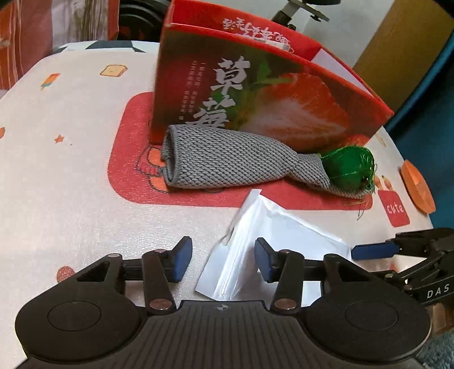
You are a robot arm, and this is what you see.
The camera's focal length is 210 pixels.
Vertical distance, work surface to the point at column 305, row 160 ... 2.9 centimetres
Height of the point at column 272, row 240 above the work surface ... 0.0 centimetres
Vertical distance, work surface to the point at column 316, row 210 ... 0.0 centimetres
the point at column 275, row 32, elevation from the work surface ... 10.7 centimetres
